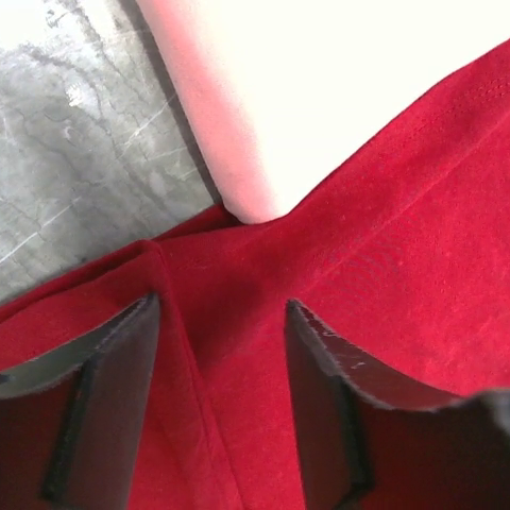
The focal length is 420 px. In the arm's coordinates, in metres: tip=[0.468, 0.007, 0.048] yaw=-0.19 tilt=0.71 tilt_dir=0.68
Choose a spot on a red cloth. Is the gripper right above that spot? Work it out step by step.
Red cloth: pixel (417, 250)
Where the gripper would land: (194, 283)
Offset right in the image ≈ 0.134 m
Offset up in the image ≈ -0.006 m (as if seen from straight overhead; perspective puts the point's pixel above the landing spot)
Image right, in the arm's axes = (cos(yaw), sin(yaw)) = (cos(-0.19), sin(-0.19)) = (0.982, -0.189)
Image up, in the arm's axes = (-sin(yaw), cos(yaw)) = (0.189, 0.982)
Move = offset right × image right + offset up × image up = 0.134 × (0.982, -0.189) + (-0.006) × (0.189, 0.982) = (0.130, -0.031) m
Target = tip + move = (0.468, 0.007) + (0.130, -0.031) = (0.598, -0.024) m
Distance to move = √(0.130² + (-0.031)²) = 0.134 m
Lined up (within 0.02 m)? 0.134 ≥ 0.02, so no
